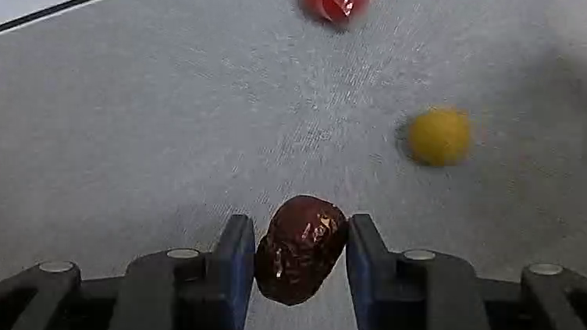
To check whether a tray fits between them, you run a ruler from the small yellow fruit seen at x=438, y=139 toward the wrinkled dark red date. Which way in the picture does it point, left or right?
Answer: Left
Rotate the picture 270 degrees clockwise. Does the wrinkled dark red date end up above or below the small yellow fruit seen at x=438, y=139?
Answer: Below
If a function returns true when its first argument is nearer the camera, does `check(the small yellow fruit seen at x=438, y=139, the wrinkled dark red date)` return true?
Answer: No
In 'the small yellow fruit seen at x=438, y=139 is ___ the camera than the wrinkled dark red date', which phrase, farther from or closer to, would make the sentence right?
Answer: Farther from
